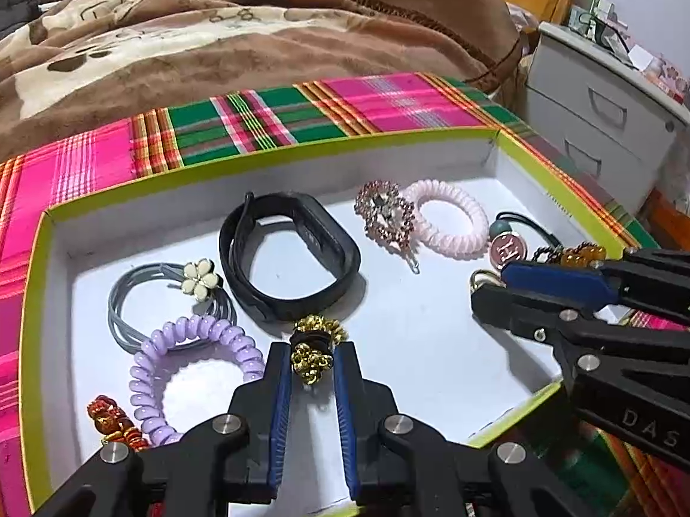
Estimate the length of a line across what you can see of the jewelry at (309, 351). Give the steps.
Actual span: about 2.4 cm
Endpoints: (297, 374), (328, 318)
Span in the image = sqrt((328 - 297)^2 + (374 - 318)^2) = 64 px
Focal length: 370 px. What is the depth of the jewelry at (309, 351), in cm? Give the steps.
Depth = focal length * actual span / span in the image = 370 * 2.4 / 64 = 13.9 cm
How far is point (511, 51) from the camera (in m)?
0.614
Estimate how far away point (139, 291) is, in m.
0.153
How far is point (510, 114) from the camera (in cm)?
32.7
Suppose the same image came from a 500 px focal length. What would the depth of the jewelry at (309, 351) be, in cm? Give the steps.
Depth = focal length * actual span / span in the image = 500 * 2.4 / 64 = 18.8 cm
